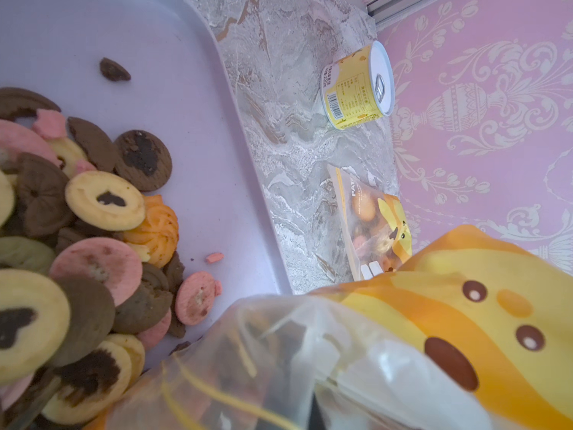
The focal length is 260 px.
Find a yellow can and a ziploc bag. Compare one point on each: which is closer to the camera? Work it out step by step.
Yellow can: pixel (357, 80), depth ≈ 27.5 cm
Ziploc bag: pixel (378, 238), depth ≈ 35.6 cm
Comparison: 27.5 < 35.6
Answer: yellow can
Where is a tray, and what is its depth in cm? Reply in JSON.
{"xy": [35, 45], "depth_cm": 11.1}
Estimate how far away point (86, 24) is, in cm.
12.6
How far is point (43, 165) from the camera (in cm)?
10.0
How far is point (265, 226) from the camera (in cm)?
21.2
